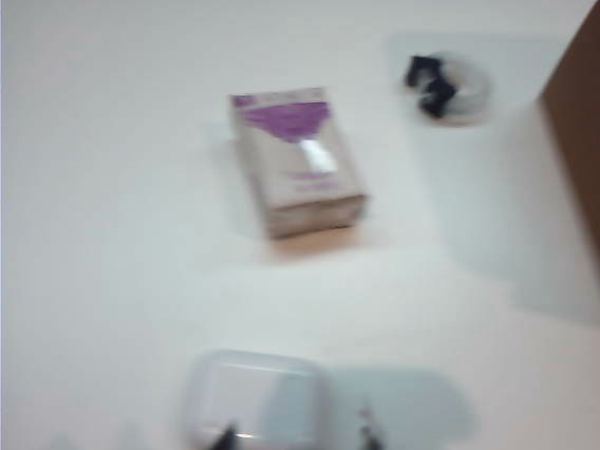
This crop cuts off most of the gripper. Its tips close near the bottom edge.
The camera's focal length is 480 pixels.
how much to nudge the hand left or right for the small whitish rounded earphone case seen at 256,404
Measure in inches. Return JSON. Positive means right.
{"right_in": -1.1}

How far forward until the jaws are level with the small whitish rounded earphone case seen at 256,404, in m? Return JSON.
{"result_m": 0.075}

